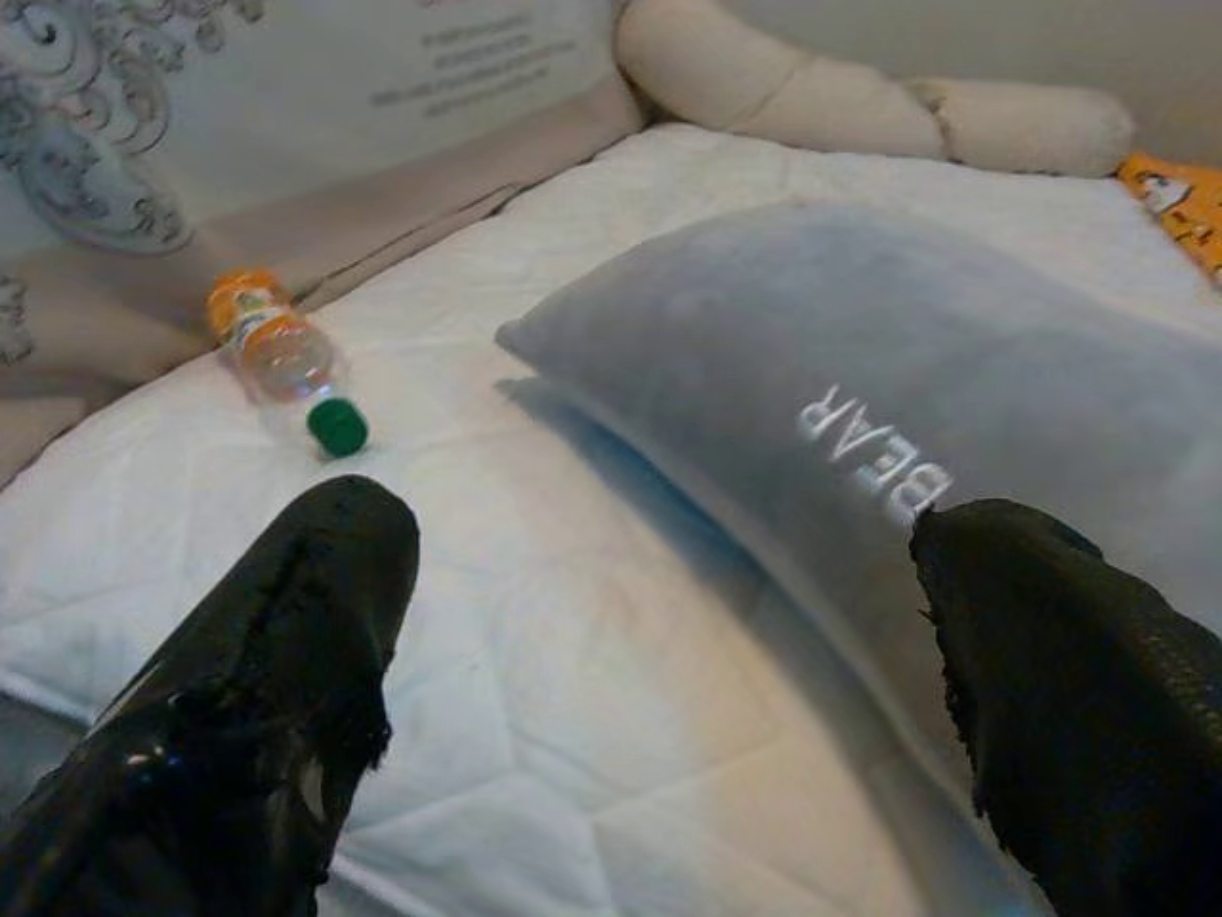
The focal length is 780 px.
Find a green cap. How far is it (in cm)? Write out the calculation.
Position in the image: (337, 425)
Endpoints: (321, 401), (354, 451)
Size in pixels = sqrt((354 - 321)^2 + (451 - 401)^2) = 60 px
Real size: about 3.2 cm
Depth = focal length * real size / size in pixels = 780 * 3.2 / 60 = 41.6 cm
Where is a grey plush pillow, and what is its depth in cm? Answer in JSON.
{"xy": [825, 367], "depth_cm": 30.9}
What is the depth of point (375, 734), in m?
0.08
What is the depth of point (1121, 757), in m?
0.07
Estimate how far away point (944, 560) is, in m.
0.10
